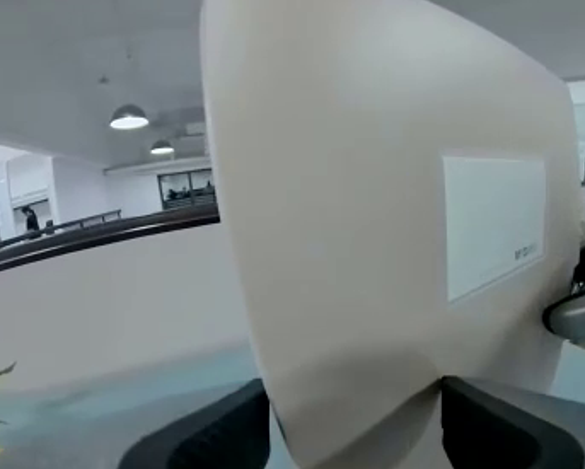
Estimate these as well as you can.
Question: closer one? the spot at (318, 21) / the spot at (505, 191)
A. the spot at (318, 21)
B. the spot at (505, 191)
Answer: A. the spot at (318, 21)

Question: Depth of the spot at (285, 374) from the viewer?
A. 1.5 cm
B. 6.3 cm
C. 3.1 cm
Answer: B. 6.3 cm

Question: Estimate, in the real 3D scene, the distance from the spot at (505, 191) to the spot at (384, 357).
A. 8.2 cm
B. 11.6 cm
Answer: A. 8.2 cm

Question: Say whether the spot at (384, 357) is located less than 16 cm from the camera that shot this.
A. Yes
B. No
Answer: A. Yes

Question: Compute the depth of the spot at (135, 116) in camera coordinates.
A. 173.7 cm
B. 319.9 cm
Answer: B. 319.9 cm

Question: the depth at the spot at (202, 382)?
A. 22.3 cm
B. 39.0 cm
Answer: B. 39.0 cm

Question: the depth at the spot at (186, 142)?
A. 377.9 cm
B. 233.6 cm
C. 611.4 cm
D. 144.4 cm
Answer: C. 611.4 cm

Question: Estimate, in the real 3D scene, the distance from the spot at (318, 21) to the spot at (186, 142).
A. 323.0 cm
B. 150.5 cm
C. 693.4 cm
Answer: C. 693.4 cm

